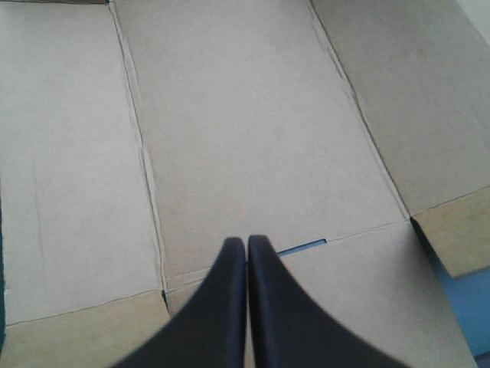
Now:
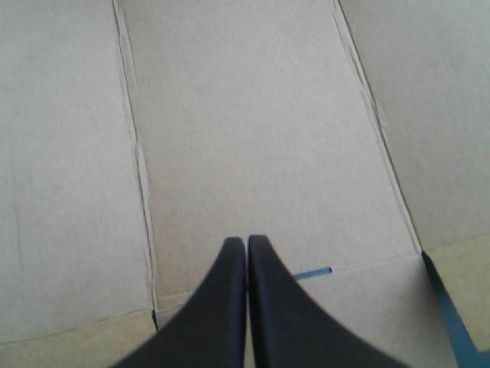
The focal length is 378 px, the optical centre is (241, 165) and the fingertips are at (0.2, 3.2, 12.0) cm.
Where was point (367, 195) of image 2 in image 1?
[354, 172]
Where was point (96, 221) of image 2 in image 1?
[108, 214]
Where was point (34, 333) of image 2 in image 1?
[54, 311]
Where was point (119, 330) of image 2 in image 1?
[132, 306]
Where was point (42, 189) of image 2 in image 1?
[59, 188]
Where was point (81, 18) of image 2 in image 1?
[90, 47]
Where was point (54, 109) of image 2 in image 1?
[69, 122]
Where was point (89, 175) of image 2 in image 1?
[101, 175]
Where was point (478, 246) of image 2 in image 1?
[459, 204]
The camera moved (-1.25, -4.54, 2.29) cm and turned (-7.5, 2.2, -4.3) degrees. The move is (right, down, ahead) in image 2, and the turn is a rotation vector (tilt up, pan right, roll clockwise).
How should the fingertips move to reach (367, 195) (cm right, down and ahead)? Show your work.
In image 1: (354, 172)
Lens distortion: small
With the camera's turn undone = (354, 172) rotated by (7.5, -2.2, 4.3) degrees = (340, 130)
Shift in y = 130 − 195 = -65 px
Pixels from centre = 130 − 165 = -35 px
Depth = (focal length × move down − pixels from centre × move ahead) / shift = (378 × (-4.54) − (-35) × 2.29) / (-65) = (-1716.12 − (-80.15)) / (-65) = -1635.97 / (-65) = 25.2 cm
Right of the camera = (x − centre x) × depth / focal length = (367 − 241) × 25.2 / 378 = 8.4 cm
Down from the camera = (y − centre y) × depth / focal length = (195 − 165) × 25.2 / 378 = 2.0 cm
From the fingertips = (right, down, depth) − fingertips = (8.4, 2.0, 25.2) − (0.2, 3.2, 12.0) = (8.2, -1.2, 13.2) cm
Would the fingertips close on that exact spot? no
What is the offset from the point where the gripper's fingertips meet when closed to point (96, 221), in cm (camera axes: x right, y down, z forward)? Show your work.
In image 1: (108, 214)
Lens distortion: small
With the camera's turn undone = (108, 214) rotated by (7.5, -2.2, 4.3) degrees = (91, 154)
Shift in y = 154 − 221 = -67 px
Pixels from centre = 154 − 165 = -11 px
Depth = (focal length × move down − pixels from centre × move ahead) / shift = (378 × (-4.54) − (-11) × 2.29) / (-67) = (-1716.12 − (-25.19)) / (-67) = -1690.93 / (-67) = 25.2 cm
Right of the camera = (x − centre x) × depth / focal length = (96 − 241) × 25.2 / 378 = -9.7 cm
Down from the camera = (y − centre y) × depth / focal length = (221 − 165) × 25.2 / 378 = 3.7 cm
From the fingertips = (right, down, depth) − fingertips = (-9.7, 3.7, 25.2) − (0.2, 3.2, 12.0) = (-9.9, 0.5, 13.2) cm
Would the fingertips close on that exact spot? no
